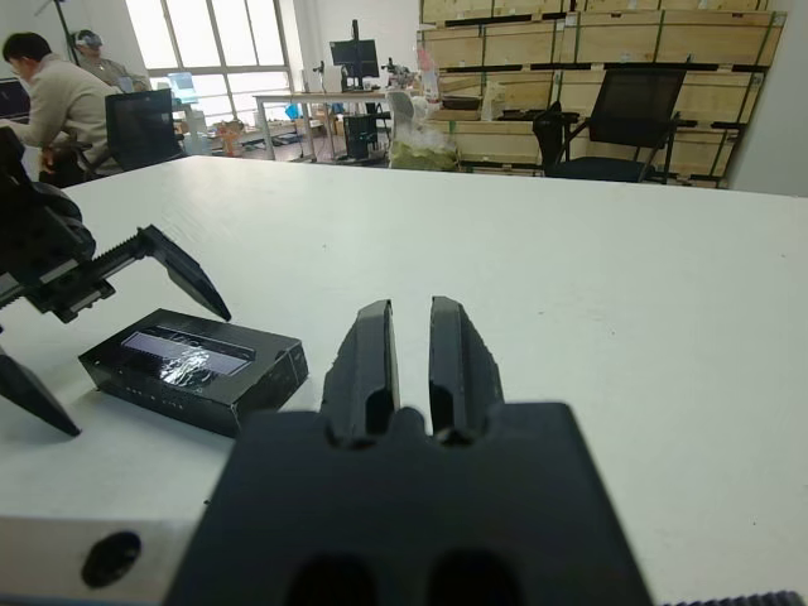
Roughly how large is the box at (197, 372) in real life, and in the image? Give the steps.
Physical span ≈ 12.1 cm
Edges: (91, 349), (291, 393)
Apparent span = √((291 − 91)² + (393 − 349)²) = 205 px
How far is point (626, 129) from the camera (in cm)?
210.9
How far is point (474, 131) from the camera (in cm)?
268.9
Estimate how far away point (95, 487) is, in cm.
16.4
